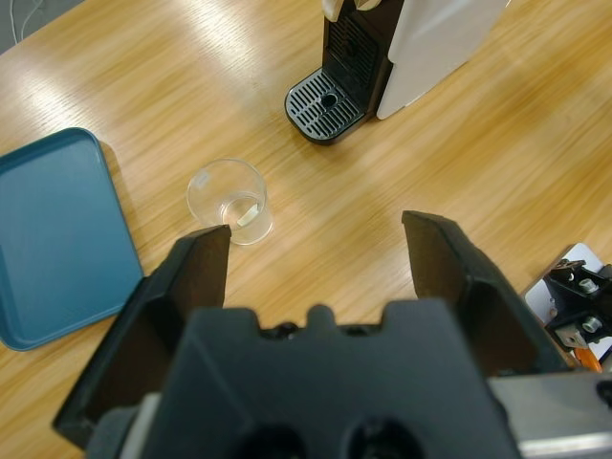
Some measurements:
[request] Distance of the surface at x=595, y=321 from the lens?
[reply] about 28.7 cm
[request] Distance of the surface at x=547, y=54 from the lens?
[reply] about 39.4 cm
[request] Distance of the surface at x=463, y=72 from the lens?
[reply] about 38.4 cm
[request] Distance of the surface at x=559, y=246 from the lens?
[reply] about 34.4 cm
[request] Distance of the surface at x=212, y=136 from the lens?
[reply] about 35.8 cm
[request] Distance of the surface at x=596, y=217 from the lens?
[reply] about 35.2 cm
